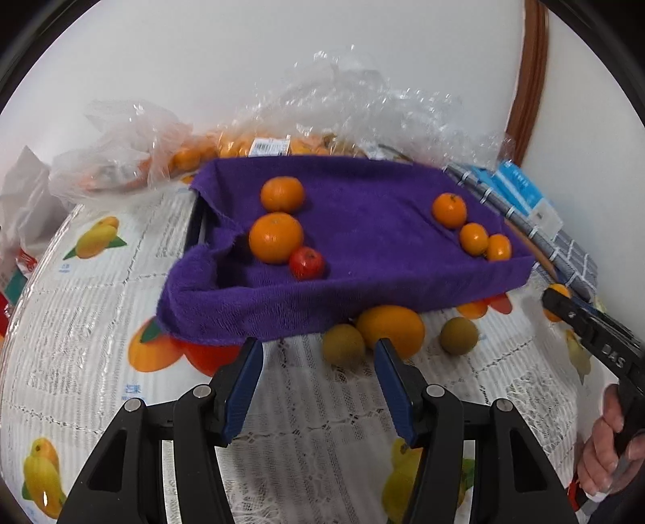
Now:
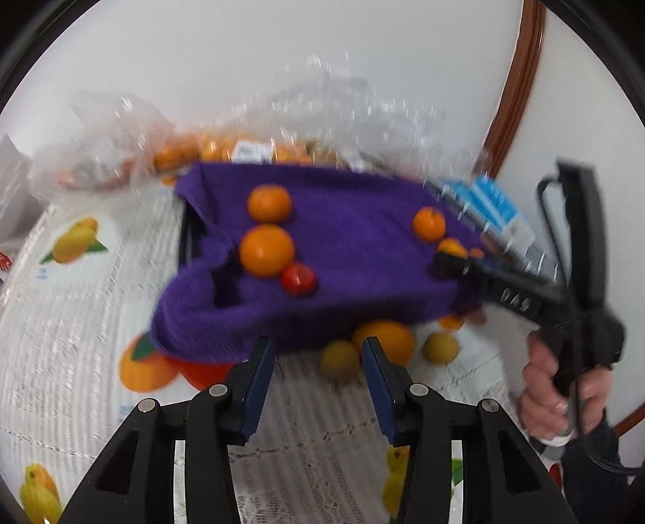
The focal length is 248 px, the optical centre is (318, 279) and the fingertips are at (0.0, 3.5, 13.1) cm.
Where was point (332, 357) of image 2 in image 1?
[336, 342]
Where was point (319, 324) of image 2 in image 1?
[322, 306]
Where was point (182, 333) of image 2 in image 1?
[185, 314]
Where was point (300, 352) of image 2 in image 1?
[304, 335]
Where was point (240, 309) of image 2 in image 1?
[242, 290]
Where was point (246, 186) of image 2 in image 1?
[259, 178]
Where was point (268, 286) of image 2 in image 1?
[276, 270]
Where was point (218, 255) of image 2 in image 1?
[226, 242]
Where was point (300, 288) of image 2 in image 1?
[306, 271]
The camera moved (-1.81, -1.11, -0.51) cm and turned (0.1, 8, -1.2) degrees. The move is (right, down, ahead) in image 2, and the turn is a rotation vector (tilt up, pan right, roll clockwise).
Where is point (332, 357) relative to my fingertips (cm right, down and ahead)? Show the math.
Match in image 1: (336, 342)
Lens distortion: small
Without the rotation = (336, 342) rotated by (-0.1, -8, 1.2) degrees = (300, 342)
Parallax in x = 300 − 332 = -32 px
Pixels from centre = 300 − 318 = -18 px
Depth = (focal length × move right − pixels from centre × move ahead) ÷ parallax = (248 × (-1.81) − (-18) × (-0.51)) ÷ (-32) = (-448.88 − 9.18) ÷ (-32) = -458.06 ÷ (-32) = 14.3 cm
Right of the camera = (x − centre x) × depth ÷ focal length = (332 − 318) × 14.3 ÷ 248 = 0.8 cm
Down from the camera = (y − centre y) × depth ÷ focal length = (357 − 279) × 14.3 ÷ 248 = 4.5 cm
Offset = (right, down, depth) − fingertips = (0.8, 4.5, 14.3) − (0.0, 3.5, 13.1) = (0.8, 1.0, 1.2) cm
Would closing now pinch that exact spot? maybe
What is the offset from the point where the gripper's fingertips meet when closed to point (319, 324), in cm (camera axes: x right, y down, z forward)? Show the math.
Match in image 1: (322, 306)
Lens distortion: small
Without the rotation = (322, 306) rotated by (-0.1, -8, 1.2) degrees = (287, 306)
Parallax in x = 287 − 319 = -32 px
Pixels from centre = 287 − 318 = -31 px
Depth = (focal length × move right − pixels from centre × move ahead) ÷ parallax = (248 × (-1.81) − (-31) × (-0.51)) ÷ (-32) = (-448.88 − 15.81) ÷ (-32) = -464.69 ÷ (-32) = 14.5 cm
Right of the camera = (x − centre x) × depth ÷ focal length = (319 − 318) × 14.5 ÷ 248 = 0.1 cm
Down from the camera = (y − centre y) × depth ÷ focal length = (324 − 279) × 14.5 ÷ 248 = 2.6 cm
Offset = (right, down, depth) − fingertips = (0.1, 2.6, 14.5) − (0.0, 3.5, 13.1) = (0.1, -0.9, 1.4) cm
Would closing now pinch that exact spot? no
